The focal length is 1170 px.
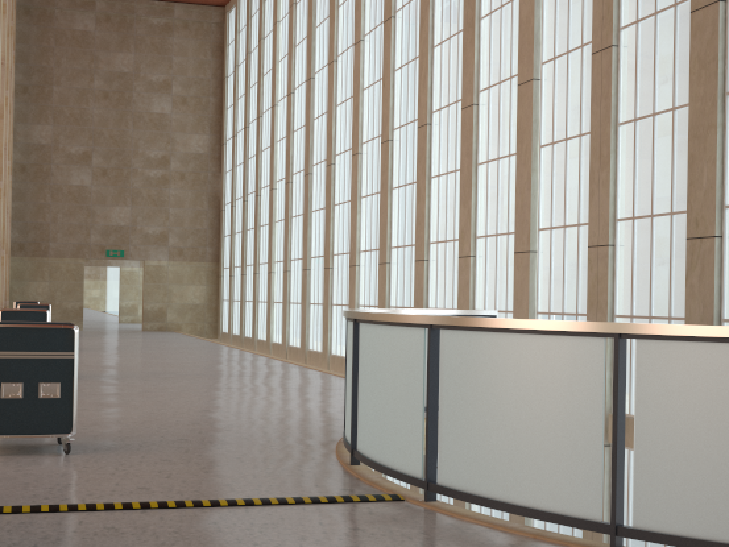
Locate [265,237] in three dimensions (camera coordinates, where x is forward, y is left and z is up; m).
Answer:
(50.83, 4.29, 1.54)

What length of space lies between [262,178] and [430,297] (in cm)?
2346

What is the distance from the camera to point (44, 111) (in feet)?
197

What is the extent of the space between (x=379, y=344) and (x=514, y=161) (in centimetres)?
1332

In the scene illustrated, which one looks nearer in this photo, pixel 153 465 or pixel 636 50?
pixel 153 465

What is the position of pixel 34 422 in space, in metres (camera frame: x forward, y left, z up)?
(13.72, 3.85, -1.74)

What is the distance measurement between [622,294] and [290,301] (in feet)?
87.5

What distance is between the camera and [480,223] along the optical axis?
26.6m

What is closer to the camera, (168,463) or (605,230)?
(168,463)

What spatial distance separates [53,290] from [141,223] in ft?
18.5

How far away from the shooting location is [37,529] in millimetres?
9448

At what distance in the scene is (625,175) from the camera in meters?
20.1

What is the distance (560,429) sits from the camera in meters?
9.37

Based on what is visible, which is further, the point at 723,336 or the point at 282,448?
the point at 282,448

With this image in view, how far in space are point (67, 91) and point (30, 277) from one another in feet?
31.9

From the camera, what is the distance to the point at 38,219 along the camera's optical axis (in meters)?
59.8

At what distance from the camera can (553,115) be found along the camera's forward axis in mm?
22946

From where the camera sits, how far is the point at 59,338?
45.3 ft

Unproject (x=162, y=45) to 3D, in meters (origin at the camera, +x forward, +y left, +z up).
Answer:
(61.72, 10.58, 11.97)

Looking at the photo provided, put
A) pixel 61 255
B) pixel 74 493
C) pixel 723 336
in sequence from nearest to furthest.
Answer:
pixel 723 336
pixel 74 493
pixel 61 255

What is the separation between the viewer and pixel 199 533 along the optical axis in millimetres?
9391

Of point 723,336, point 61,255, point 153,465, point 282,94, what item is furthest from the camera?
point 61,255

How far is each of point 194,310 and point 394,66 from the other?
31388 mm
